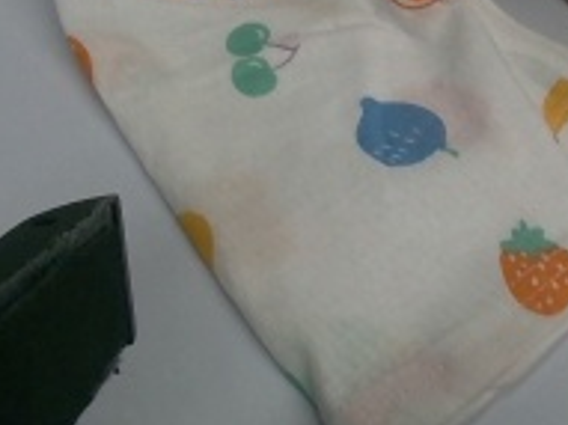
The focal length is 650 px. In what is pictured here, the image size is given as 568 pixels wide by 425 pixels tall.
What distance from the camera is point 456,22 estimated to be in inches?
8.58

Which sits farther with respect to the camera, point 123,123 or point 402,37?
point 402,37

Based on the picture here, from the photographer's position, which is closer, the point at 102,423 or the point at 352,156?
the point at 102,423

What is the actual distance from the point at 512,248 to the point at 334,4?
0.348 ft

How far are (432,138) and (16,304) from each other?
0.151 meters

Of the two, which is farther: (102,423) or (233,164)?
(233,164)

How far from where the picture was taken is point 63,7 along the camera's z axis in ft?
0.684

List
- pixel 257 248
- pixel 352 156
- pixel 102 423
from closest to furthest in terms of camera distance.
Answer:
pixel 102 423
pixel 257 248
pixel 352 156

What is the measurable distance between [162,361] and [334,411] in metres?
0.041

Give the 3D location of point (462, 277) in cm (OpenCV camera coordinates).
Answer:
(4.9, 1.8, 17.3)

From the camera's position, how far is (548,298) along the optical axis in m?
0.169

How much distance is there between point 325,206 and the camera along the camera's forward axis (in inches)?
7.09

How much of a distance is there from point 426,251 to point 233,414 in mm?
66

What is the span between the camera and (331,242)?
174mm

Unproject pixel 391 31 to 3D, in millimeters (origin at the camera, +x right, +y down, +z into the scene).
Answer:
(38, -64, 220)

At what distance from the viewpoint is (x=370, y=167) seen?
18.9 centimetres

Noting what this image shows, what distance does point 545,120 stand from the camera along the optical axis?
209mm

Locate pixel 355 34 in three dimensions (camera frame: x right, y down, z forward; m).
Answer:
(0.025, -0.061, 0.217)

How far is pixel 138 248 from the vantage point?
0.558 feet

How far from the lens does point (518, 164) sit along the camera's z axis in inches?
7.62

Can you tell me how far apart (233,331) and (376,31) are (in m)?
0.117

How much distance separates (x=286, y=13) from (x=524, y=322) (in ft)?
0.419

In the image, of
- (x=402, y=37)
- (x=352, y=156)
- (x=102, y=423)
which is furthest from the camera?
(x=402, y=37)
